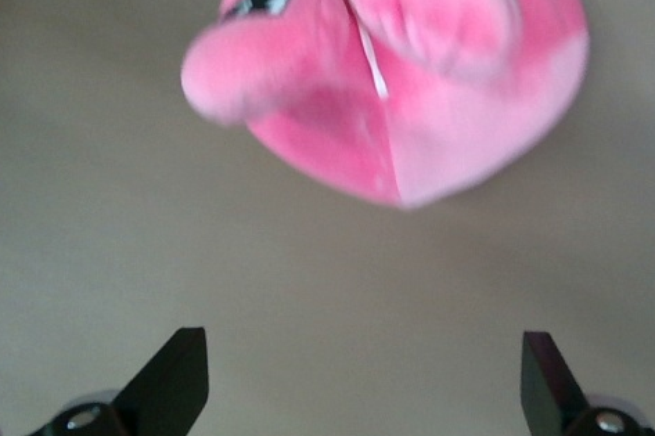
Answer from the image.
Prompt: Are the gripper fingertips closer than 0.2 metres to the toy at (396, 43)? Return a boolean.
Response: true

